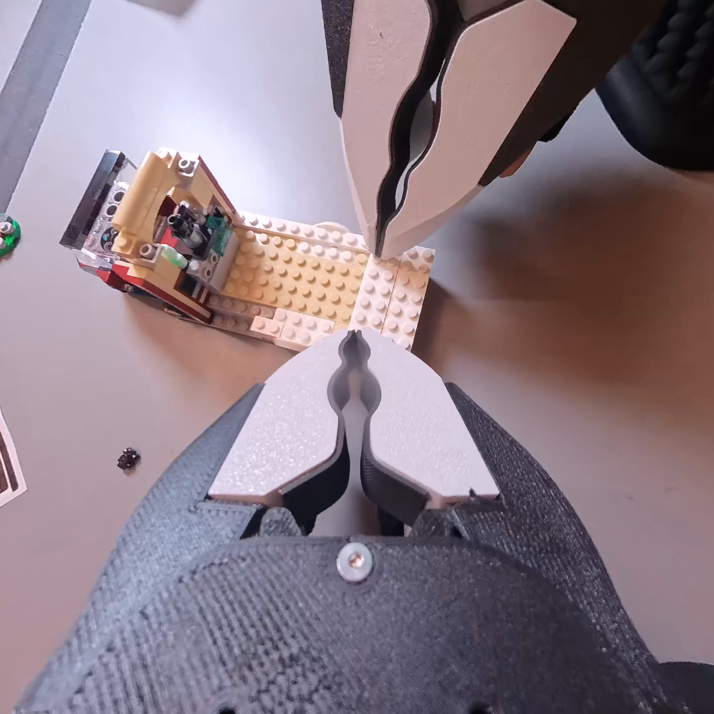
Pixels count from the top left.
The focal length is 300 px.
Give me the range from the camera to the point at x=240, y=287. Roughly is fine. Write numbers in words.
sixteen centimetres
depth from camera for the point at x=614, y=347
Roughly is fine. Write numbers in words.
sixteen centimetres
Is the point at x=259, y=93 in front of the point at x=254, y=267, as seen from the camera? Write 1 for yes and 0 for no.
0
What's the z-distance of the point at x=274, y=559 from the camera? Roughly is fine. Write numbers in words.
five centimetres
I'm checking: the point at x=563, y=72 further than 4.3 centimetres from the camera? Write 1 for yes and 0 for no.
1
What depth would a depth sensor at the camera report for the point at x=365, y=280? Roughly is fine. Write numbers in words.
fifteen centimetres
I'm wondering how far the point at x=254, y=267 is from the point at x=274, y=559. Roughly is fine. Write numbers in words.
fifteen centimetres
